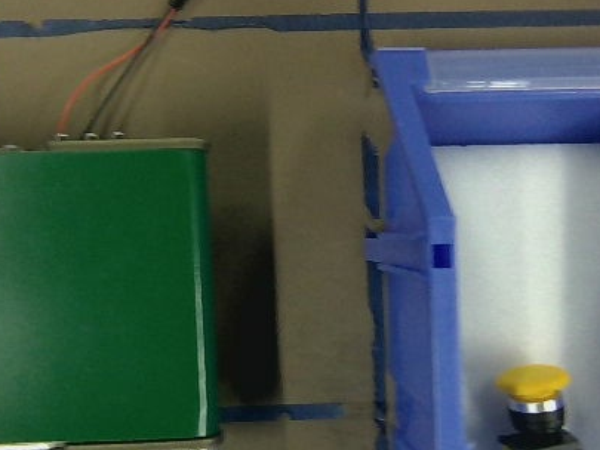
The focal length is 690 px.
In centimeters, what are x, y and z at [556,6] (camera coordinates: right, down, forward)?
(15.4, -13.2, 43.8)

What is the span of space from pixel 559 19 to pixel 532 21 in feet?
0.054

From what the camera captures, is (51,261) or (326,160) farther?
(326,160)

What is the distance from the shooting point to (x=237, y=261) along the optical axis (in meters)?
0.414

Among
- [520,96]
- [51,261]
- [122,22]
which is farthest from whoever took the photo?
[122,22]

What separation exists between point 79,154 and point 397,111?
15.9 centimetres

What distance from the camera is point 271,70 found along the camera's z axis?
41.9 centimetres

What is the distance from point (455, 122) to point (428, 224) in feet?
0.354

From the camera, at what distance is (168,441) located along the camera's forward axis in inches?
13.43

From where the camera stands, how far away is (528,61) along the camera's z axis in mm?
408

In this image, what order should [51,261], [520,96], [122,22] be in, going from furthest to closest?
[122,22] → [520,96] → [51,261]

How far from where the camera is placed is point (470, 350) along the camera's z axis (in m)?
0.421

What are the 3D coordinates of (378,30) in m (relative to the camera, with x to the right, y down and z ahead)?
(0.046, -0.116, 0.426)

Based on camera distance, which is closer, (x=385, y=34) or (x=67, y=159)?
(x=67, y=159)

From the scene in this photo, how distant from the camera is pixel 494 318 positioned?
424 mm

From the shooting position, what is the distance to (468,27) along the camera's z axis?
432 mm

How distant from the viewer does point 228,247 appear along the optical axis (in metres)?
0.413

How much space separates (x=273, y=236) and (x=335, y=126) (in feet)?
0.249

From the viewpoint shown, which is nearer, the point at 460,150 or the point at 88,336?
the point at 88,336

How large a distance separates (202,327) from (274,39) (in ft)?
0.599

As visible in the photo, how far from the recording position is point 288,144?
419mm

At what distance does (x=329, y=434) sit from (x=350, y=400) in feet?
0.081

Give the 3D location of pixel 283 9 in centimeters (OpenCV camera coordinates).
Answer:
(-1.0, -12.9, 42.1)
